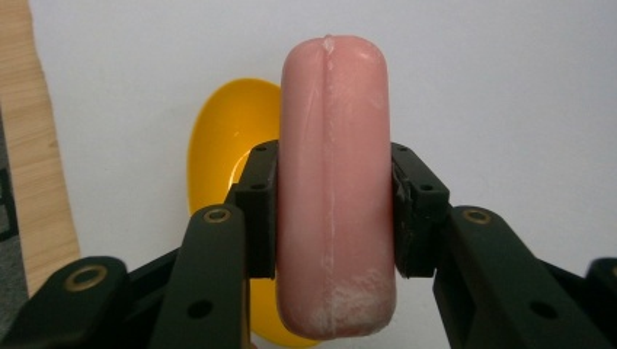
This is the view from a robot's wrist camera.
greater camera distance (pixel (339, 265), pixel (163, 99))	pixel (163, 99)
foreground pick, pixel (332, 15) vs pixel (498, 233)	pixel (498, 233)
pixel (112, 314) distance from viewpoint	51 mm
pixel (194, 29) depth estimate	244 mm
